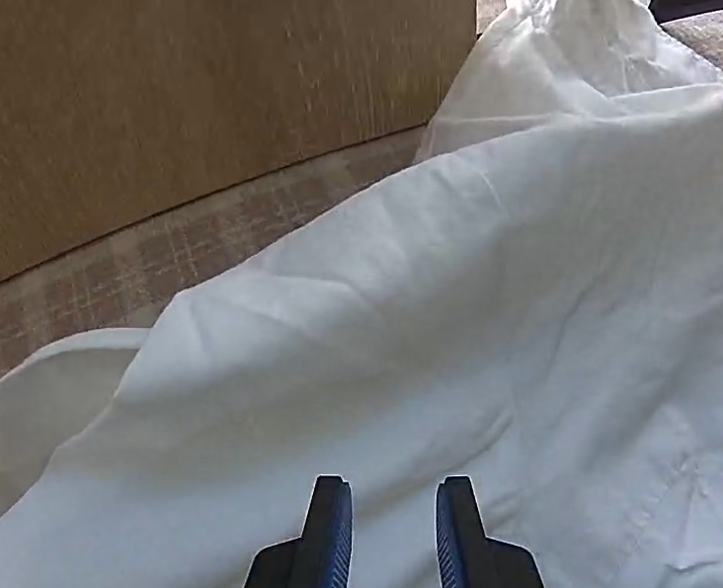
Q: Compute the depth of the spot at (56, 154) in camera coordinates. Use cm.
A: 20.8
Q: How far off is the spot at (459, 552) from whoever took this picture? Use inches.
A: 3.4
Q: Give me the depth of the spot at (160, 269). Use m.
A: 0.253
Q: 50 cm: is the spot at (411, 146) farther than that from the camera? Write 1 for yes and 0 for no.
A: 0
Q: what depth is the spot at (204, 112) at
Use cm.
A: 22.2
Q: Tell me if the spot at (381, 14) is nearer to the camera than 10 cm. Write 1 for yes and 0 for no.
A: 0
